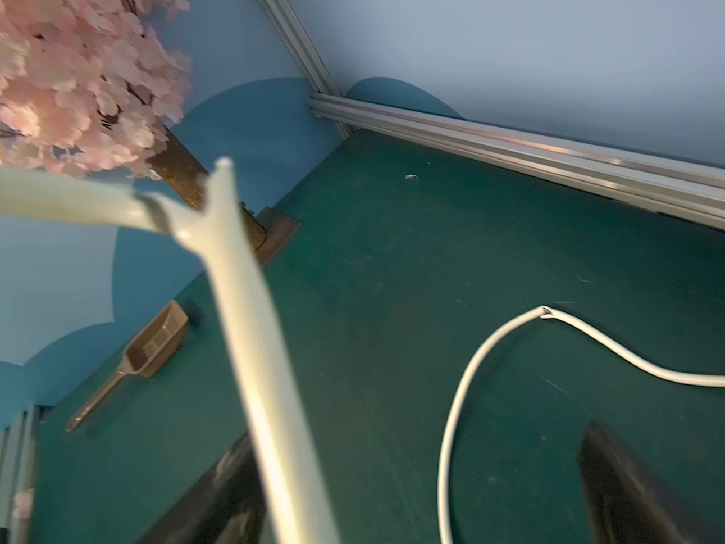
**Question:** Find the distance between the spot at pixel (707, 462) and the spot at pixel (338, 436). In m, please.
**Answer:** I'd say 0.310 m.

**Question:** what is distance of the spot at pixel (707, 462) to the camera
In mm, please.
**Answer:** It's 235 mm away.

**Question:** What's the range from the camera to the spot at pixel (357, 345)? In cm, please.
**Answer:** Roughly 46.5 cm.

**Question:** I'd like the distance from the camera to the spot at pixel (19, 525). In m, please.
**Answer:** Roughly 0.590 m.

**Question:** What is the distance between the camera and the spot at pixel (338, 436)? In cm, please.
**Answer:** That's 40.7 cm.

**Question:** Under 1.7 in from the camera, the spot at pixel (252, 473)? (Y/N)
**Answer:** N

